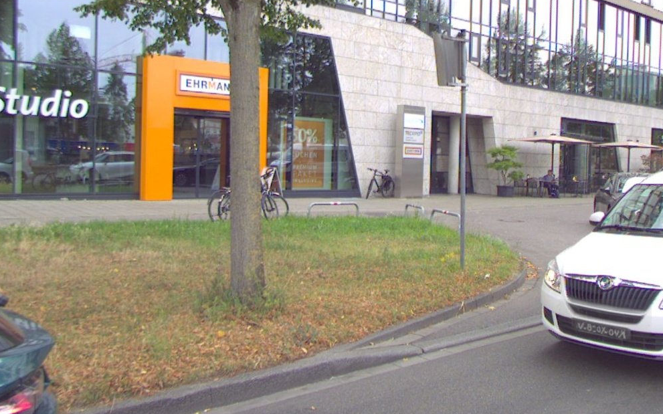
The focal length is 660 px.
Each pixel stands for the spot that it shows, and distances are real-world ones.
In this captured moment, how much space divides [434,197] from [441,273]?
55.7ft

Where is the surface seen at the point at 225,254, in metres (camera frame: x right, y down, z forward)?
(-0.98, 0.42, 6.26)

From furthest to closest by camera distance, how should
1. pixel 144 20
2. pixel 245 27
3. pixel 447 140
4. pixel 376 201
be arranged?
pixel 447 140
pixel 376 201
pixel 144 20
pixel 245 27

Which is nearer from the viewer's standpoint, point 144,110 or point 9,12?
point 144,110

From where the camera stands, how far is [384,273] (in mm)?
8120

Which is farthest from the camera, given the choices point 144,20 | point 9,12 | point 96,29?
point 9,12

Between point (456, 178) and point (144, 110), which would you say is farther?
point (456, 178)

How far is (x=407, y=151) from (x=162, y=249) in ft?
53.4

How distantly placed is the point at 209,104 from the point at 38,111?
4714mm

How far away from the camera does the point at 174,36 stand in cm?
927

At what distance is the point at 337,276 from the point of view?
7773 millimetres

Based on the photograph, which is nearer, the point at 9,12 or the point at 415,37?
the point at 415,37

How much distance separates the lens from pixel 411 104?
24.6m

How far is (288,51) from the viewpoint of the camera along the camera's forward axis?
124ft

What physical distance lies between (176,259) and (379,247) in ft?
10.5

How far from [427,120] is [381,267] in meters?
17.9

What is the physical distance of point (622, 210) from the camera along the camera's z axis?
6.27m

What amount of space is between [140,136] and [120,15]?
9.43 metres

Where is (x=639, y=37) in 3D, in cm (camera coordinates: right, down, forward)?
(1748, -922, 3672)

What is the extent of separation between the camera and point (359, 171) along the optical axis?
79.5 feet

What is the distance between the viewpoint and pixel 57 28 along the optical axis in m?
40.6

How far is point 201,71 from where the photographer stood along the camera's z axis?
769 inches

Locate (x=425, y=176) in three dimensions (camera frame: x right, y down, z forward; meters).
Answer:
(3.78, -1.16, 26.42)
